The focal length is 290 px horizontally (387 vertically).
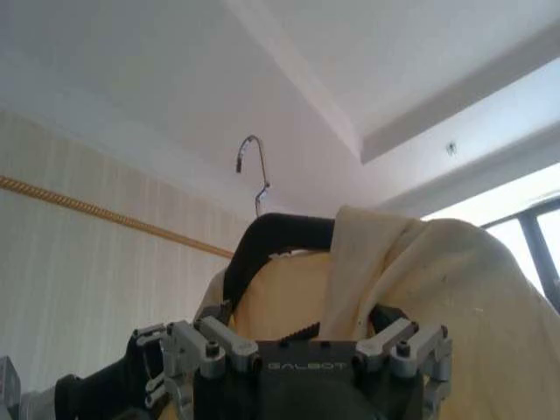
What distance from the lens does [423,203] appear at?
3.129 meters

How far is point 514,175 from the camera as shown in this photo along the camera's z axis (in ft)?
8.890

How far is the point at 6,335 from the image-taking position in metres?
1.160

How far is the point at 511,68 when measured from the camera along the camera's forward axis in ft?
6.549

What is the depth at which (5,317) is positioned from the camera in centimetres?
117.3
